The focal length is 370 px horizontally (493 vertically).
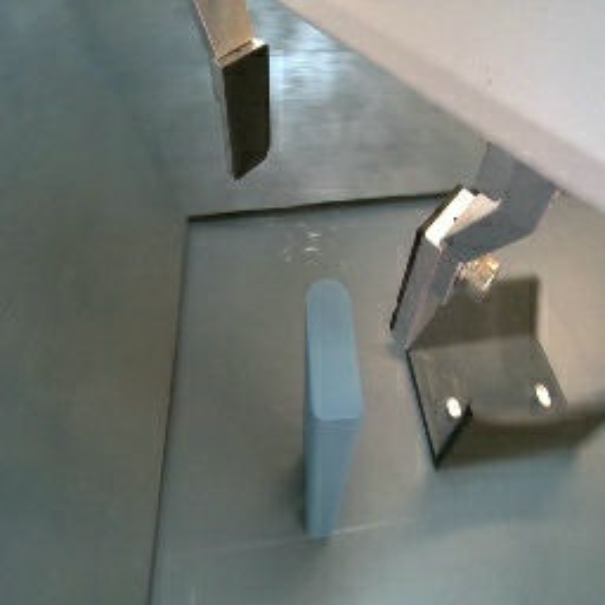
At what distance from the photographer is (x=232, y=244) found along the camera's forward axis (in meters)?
0.39

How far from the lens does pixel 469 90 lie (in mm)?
64

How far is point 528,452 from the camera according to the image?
11.10 inches

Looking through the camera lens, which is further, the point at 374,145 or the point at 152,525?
the point at 374,145

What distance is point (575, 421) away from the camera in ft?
0.82

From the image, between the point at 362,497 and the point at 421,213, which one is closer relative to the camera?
the point at 362,497

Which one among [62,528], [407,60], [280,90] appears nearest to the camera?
[407,60]

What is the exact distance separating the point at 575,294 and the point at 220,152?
1.228 feet

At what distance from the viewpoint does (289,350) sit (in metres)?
0.33

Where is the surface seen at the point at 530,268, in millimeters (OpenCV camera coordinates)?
(240, -28, 375)

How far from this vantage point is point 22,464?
0.21 metres

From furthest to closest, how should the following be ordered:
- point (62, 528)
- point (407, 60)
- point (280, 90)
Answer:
point (280, 90)
point (62, 528)
point (407, 60)

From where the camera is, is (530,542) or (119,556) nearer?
(119,556)

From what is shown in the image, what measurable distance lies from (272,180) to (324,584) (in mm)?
290

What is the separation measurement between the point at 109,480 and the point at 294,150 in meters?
0.29

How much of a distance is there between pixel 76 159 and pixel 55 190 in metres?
0.04

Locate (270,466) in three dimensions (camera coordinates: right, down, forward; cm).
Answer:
(-1.9, 9.3, 28.4)

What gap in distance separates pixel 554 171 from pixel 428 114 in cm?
38.9

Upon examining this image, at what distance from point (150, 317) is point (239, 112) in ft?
0.67

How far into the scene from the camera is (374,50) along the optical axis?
0.244 feet

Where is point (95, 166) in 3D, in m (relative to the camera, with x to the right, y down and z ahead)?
(-0.176, -0.091, 0.323)

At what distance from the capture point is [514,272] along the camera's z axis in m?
0.37

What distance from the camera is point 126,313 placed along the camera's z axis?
29.8cm
